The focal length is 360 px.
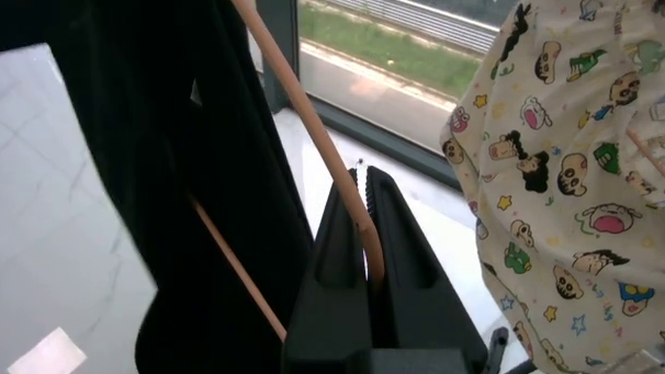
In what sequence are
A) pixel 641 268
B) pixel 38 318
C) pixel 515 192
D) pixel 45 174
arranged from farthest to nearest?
1. pixel 45 174
2. pixel 38 318
3. pixel 515 192
4. pixel 641 268

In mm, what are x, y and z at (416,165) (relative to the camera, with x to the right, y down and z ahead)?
(322, -87, 1358)

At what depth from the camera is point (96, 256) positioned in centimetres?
113.4

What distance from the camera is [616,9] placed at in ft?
1.206

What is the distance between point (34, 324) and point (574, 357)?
1273 mm

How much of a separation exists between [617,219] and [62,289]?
52.95 inches

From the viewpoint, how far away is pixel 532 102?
0.466m

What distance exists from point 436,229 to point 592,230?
2.701 feet

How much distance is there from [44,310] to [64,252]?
0.651ft

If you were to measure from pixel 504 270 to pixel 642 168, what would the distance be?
0.277 m

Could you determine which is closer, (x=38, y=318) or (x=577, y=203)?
(x=577, y=203)

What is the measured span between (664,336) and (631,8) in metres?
0.336

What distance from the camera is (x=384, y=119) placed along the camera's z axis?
1399mm

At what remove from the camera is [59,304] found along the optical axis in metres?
1.017

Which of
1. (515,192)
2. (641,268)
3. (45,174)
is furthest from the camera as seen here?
(45,174)

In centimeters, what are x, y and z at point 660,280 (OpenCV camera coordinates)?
(31.9, 9.1, 34.1)

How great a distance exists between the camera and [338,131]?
58.62 inches

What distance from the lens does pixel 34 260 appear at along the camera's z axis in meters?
1.094

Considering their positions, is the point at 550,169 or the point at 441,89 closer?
the point at 550,169

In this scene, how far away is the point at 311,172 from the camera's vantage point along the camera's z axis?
1380 millimetres

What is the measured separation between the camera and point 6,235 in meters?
1.145

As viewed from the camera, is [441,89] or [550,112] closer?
[550,112]

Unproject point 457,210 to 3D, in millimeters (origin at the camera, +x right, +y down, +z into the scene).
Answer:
(452, 82, 1285)
